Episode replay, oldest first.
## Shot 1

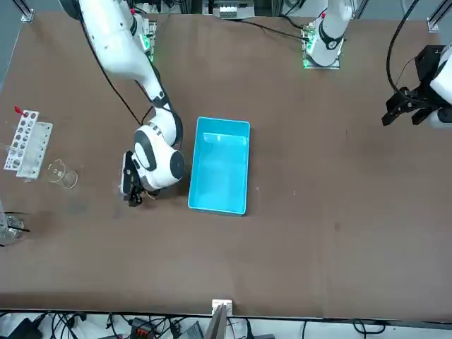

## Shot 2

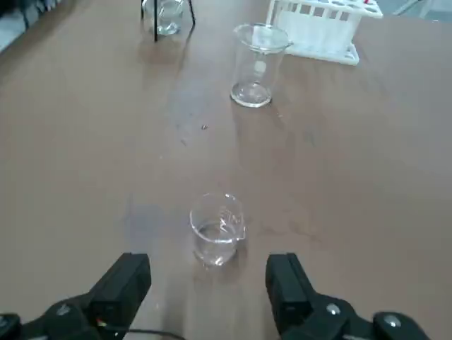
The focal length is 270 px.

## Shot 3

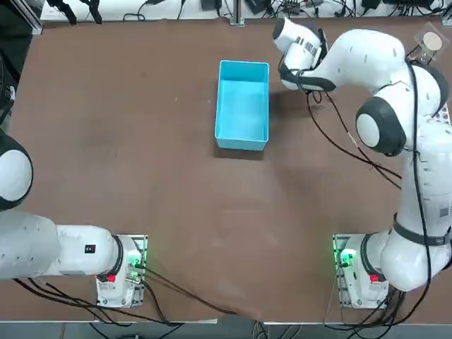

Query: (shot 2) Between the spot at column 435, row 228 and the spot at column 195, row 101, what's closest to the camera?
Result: spot at column 435, row 228
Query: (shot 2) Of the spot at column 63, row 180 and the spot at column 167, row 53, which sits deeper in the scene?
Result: spot at column 167, row 53
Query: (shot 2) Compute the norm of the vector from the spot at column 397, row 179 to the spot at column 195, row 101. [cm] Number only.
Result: 31
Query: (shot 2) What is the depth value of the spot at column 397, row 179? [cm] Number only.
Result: 36
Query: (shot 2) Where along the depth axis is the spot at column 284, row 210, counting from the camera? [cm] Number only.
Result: 31
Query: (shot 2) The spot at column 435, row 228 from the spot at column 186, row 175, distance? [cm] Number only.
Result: 30
